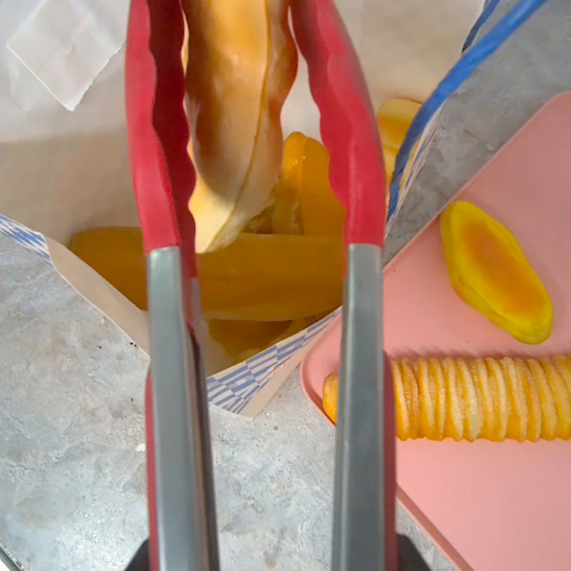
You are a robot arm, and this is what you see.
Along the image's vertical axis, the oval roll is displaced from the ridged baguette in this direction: up.
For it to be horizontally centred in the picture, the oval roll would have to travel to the left.
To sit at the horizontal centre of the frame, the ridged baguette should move left.
